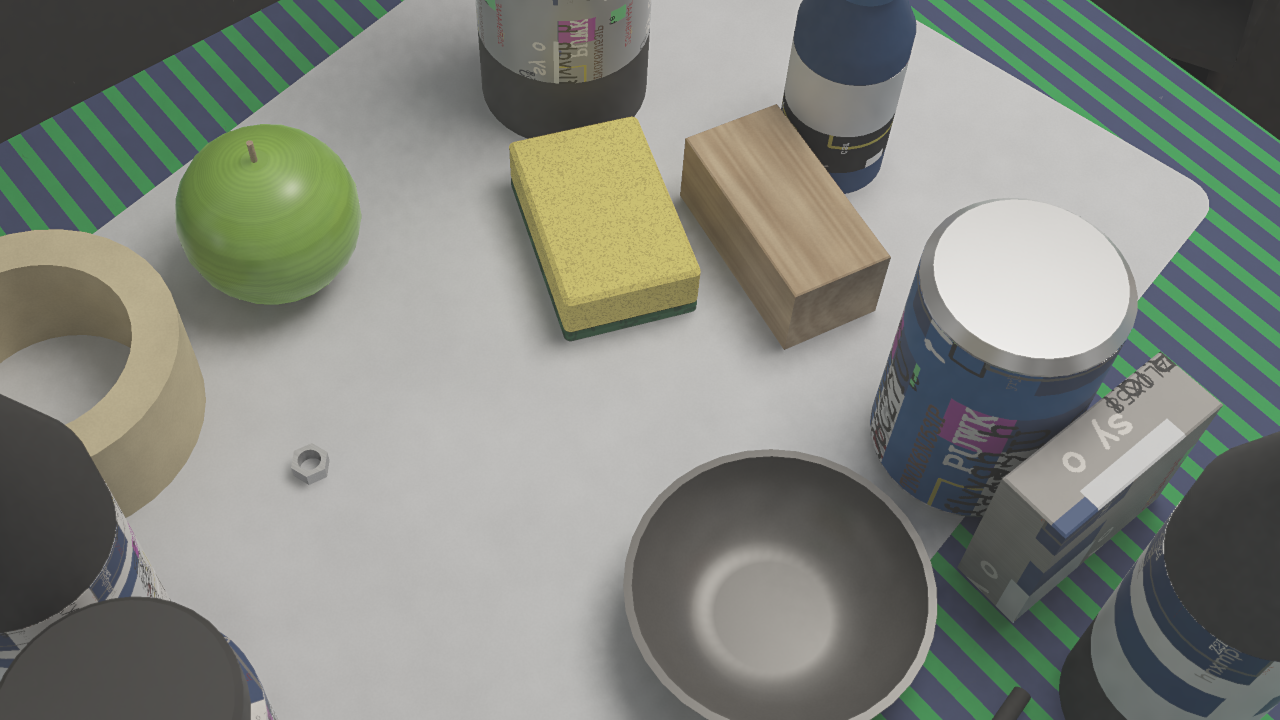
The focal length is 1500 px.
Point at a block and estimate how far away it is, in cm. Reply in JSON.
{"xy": [782, 226], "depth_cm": 60.4}
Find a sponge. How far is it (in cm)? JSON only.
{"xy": [603, 228], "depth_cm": 61.3}
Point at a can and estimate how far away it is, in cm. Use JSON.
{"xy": [997, 347], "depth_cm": 49.0}
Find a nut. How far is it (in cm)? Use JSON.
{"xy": [309, 454], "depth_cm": 58.0}
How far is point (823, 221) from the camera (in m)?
0.606
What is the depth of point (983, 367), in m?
0.495
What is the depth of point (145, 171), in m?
0.657
